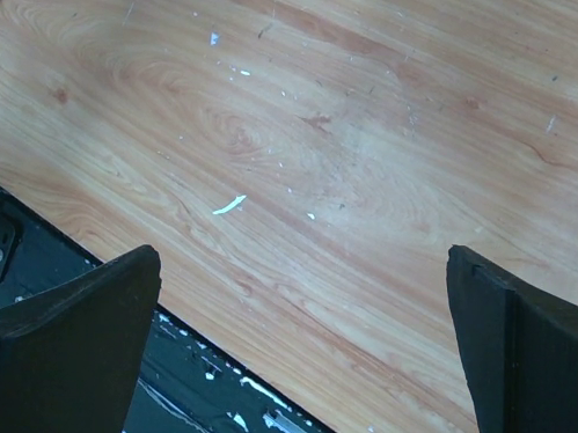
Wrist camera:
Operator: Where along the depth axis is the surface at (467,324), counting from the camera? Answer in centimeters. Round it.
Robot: Its depth is about 13 centimeters.
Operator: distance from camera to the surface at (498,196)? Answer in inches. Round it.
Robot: Depth: 13 inches.
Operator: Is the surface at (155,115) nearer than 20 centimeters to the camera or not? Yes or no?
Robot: No
